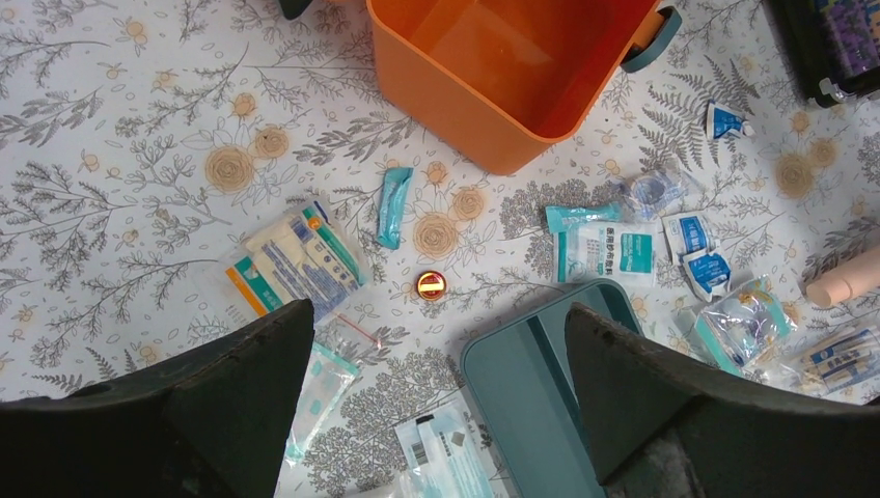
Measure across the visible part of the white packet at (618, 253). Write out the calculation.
Actual size ≈ 9.6 cm
Edge pixels: (554, 250), (654, 255)
Size in pixels = √((654 − 554)² + (255 − 250)²) = 100 px
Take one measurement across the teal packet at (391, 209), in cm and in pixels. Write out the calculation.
Actual size ≈ 6.9 cm
Edge pixels: (385, 246), (400, 167)
Size in pixels = √((400 − 385)² + (246 − 167)²) = 80 px
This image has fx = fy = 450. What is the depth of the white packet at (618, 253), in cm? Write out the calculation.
Depth = focal length × actual size / size in pixels = 450 × 9.6 / 100 = 43.2 cm
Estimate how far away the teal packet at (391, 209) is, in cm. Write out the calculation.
Depth = focal length × actual size / size in pixels = 450 × 6.9 / 80 = 38.8 cm
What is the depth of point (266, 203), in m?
0.376
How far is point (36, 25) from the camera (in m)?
0.359
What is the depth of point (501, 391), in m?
0.391
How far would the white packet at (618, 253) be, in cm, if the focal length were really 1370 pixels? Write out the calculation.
Depth = focal length × actual size / size in pixels = 1370 × 9.6 / 100 = 131.5 cm
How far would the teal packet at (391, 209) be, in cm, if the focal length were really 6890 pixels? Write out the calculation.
Depth = focal length × actual size / size in pixels = 6890 × 6.9 / 80 = 594.3 cm
